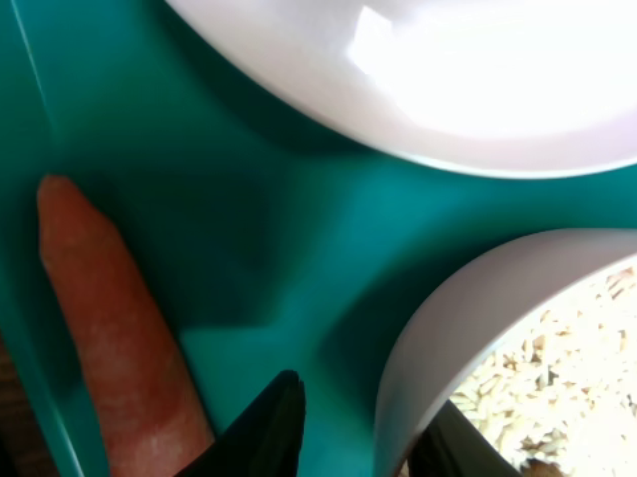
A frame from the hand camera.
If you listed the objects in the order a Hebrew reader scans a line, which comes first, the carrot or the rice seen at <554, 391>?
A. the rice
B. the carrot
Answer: A
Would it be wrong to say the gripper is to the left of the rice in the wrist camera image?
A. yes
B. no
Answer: B
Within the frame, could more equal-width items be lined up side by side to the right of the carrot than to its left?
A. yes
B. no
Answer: A
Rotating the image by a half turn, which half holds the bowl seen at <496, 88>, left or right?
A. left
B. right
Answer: A
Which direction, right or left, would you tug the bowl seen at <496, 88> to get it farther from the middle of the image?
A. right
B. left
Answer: A
